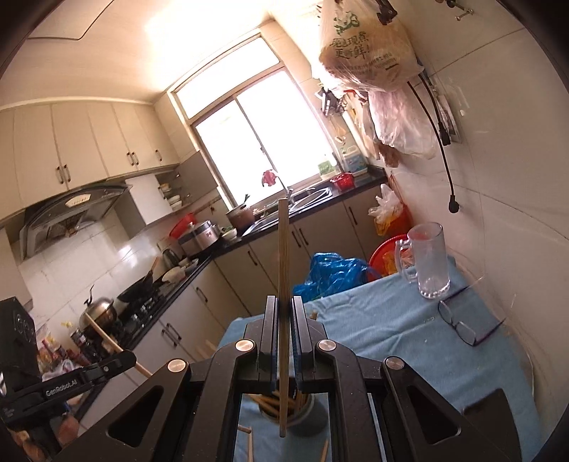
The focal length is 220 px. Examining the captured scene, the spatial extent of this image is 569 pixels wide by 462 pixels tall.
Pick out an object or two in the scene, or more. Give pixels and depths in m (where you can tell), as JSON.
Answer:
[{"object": "glass mug", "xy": [429, 263]}, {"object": "dark cup", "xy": [306, 416], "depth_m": 0.234}]

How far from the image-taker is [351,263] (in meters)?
0.812

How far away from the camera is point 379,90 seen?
40.2cm

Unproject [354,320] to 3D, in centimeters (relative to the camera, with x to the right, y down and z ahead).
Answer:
(17.5, 17.6, 47.4)

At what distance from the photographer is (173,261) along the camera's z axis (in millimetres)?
1800

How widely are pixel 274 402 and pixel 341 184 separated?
139.9 cm

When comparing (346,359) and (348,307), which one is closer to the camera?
(346,359)

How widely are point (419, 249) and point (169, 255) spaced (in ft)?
6.289

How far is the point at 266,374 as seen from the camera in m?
0.068

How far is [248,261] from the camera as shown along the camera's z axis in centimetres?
167.2

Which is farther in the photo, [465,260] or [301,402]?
[465,260]

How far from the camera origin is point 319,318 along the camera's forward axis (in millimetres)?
538

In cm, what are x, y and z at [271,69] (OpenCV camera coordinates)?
(-8.3, -166.8, 157.5)

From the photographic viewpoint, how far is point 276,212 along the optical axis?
1.901 meters

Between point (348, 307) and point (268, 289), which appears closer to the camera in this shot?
point (348, 307)

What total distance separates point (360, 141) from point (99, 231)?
2.094 meters

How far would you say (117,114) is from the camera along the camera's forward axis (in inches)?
49.88

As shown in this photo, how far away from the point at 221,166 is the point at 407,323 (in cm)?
212.5
